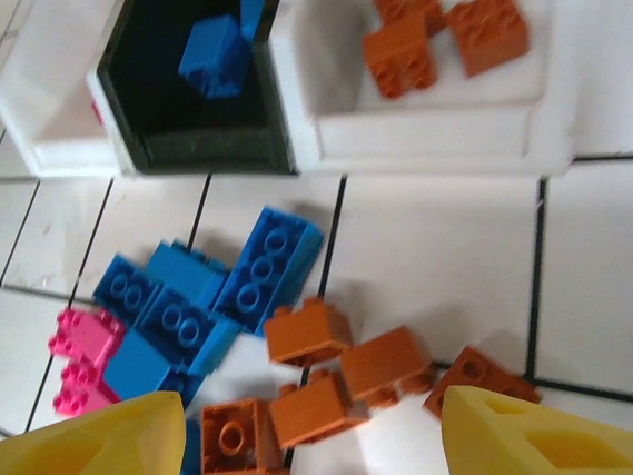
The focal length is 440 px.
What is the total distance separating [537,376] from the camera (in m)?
0.178

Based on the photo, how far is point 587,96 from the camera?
20.9 centimetres

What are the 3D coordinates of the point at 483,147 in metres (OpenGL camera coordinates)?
(0.068, 0.037, -0.182)

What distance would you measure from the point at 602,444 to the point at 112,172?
0.300 m

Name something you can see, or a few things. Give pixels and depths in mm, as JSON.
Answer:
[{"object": "table", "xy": [435, 235], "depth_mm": 216}]

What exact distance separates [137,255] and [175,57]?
13.7cm

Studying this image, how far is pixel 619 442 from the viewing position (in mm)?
66

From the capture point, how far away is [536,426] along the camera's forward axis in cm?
7.1

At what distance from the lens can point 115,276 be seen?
10.86 inches

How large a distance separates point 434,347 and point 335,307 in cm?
4.8

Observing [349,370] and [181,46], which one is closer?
[349,370]

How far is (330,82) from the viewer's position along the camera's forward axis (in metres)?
0.240

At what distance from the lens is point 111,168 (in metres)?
0.292

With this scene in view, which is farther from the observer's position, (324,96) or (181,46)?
(181,46)

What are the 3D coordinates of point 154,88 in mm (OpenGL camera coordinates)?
(-105, 97, -283)

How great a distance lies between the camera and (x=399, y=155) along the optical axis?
0.199 m

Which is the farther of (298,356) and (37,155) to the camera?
(37,155)

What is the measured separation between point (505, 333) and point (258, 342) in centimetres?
12.3
